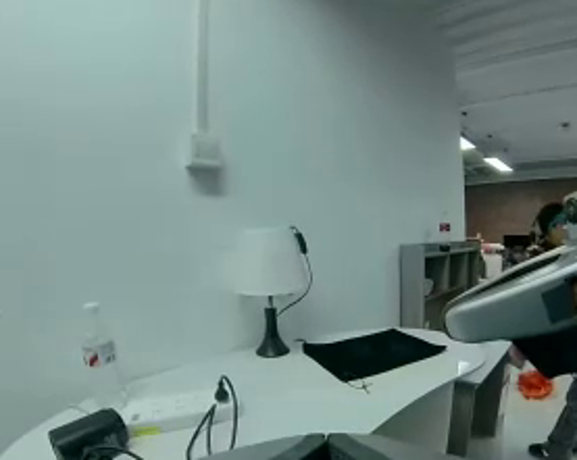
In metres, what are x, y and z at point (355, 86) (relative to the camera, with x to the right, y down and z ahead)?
(0.277, -0.634, 1.324)

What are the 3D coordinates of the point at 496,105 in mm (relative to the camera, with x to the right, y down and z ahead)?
(2377, -1561, 3192)

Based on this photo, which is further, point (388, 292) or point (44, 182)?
point (388, 292)

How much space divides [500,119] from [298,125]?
384.8 cm

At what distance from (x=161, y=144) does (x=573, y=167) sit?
6.166m

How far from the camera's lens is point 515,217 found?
469.8 centimetres

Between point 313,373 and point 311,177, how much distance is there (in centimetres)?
68.1

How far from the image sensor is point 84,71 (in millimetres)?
680

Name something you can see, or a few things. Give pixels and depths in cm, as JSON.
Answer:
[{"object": "hair dryer", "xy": [88, 442], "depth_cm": 37.1}, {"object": "power strip", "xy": [165, 415], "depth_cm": 48.7}]

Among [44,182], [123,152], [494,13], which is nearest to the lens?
[44,182]

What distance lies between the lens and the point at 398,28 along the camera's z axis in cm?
163.3

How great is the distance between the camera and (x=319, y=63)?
3.898 ft

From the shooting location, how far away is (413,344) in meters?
0.818

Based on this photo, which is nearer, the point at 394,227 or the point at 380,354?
the point at 380,354

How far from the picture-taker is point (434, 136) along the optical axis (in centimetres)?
180.8

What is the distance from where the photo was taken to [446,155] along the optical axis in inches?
75.27

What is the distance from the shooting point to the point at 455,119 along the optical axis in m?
2.070

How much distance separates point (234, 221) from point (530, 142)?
5233 millimetres
